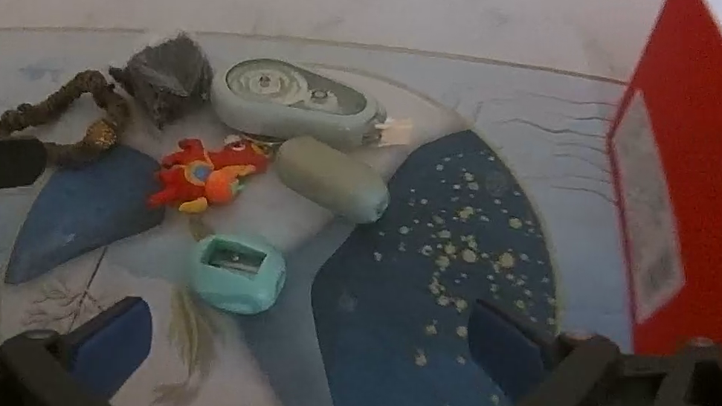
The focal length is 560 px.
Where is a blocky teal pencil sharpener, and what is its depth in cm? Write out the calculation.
Location: (237, 272)
Endpoints: (188, 268), (284, 283)
Size in pixels = √((284 − 188)² + (283 − 268)²) = 97 px
Physical size ≈ 3.7 cm
Distance = focal length × physical size / size in pixels = 560 × 3.7 / 97 = 21.4 cm
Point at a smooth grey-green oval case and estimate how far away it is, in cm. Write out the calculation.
Location: (334, 178)
Endpoints: (279, 148), (386, 209)
Size in pixels = √((386 − 279)² + (209 − 148)²) = 123 px
Physical size ≈ 5.4 cm
Distance = focal length × physical size / size in pixels = 560 × 5.4 / 123 = 24.6 cm
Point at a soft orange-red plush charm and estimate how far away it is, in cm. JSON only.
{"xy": [206, 178], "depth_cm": 24.0}
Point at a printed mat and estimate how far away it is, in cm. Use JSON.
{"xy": [444, 248], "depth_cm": 23.0}
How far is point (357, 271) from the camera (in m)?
0.23
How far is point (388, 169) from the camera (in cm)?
25.7
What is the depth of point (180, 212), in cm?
24.5
